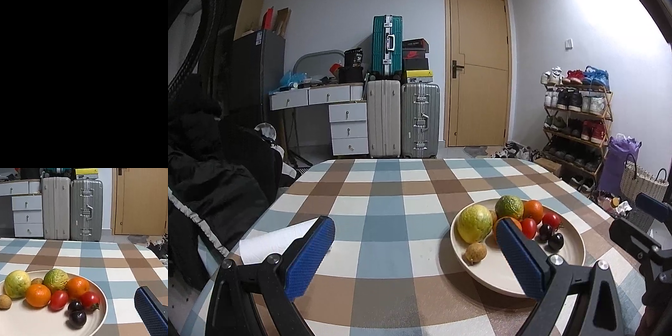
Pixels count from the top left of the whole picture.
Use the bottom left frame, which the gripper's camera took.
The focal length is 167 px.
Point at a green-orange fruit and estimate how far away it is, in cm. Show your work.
Position in the image: (56, 280)
Edge pixels: (48, 271), (65, 289)
Apparent span = √((65 - 48)² + (289 - 271)²) = 25 px
Physical span ≈ 4.3 cm
Distance from the camera = focal length × physical span / apparent span = 167 × 4.3 / 25 = 28.7 cm
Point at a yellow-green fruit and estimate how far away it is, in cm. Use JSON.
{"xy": [17, 283], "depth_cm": 26.7}
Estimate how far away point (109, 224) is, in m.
2.310
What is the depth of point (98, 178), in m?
2.119
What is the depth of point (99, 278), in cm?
36.2
